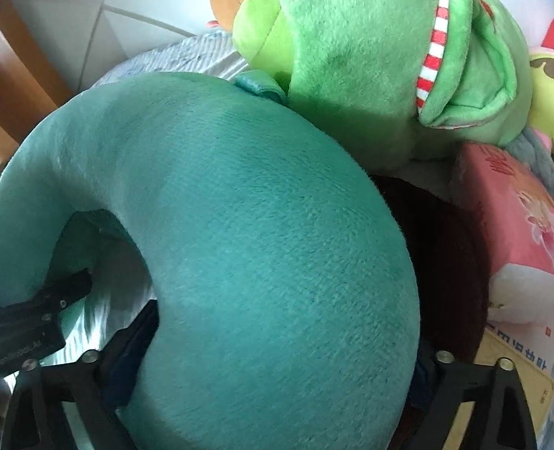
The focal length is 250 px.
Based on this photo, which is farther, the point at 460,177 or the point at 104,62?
the point at 104,62

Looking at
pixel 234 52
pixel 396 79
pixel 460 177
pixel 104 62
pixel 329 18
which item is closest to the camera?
pixel 329 18

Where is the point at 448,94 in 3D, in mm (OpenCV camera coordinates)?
(80, -61, 84)

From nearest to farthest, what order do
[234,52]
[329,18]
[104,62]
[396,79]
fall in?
[329,18], [396,79], [234,52], [104,62]

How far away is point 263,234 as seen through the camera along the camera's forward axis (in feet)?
0.200

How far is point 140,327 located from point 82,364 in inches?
1.12

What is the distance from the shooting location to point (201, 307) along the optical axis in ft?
0.203

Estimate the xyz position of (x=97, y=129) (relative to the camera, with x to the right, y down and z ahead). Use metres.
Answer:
(-0.080, -0.043, 0.085)

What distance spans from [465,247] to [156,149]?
0.140m

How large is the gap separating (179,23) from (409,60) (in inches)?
17.00

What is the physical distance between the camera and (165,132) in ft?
0.253

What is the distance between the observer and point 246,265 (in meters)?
0.060

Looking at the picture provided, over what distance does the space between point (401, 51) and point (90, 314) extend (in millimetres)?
254

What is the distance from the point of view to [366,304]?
58mm

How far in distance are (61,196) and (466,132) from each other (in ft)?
0.802

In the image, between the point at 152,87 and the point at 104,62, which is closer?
the point at 152,87

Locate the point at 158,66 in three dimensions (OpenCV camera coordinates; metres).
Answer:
(-0.171, -0.234, 0.284)

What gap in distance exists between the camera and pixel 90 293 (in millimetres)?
158

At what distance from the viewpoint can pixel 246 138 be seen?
2.78 inches

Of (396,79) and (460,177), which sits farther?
(460,177)

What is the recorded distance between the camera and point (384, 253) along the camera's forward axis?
0.214 ft

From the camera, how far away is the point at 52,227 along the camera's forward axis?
97 millimetres

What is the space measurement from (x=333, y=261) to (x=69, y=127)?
13.4 centimetres
